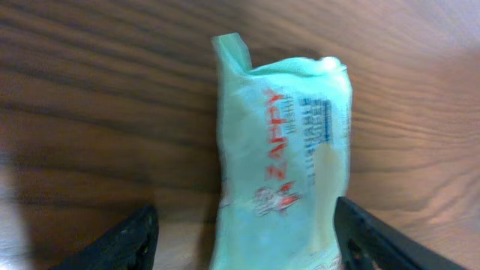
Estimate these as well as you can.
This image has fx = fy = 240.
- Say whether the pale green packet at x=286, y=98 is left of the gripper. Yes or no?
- No.
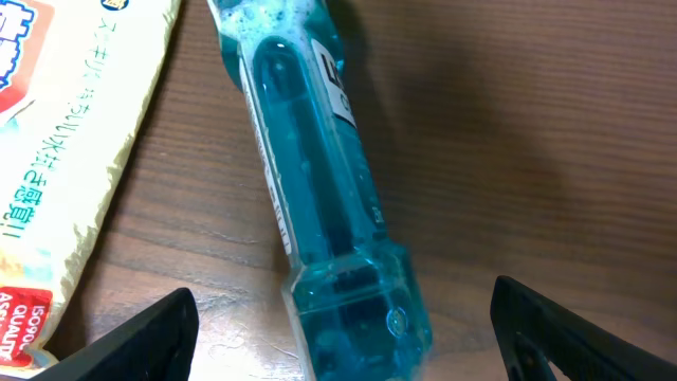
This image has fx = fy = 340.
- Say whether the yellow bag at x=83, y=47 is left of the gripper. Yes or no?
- Yes.
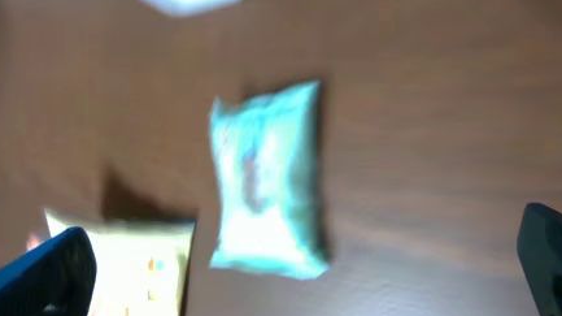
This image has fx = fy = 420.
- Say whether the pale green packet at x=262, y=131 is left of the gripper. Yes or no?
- Yes.
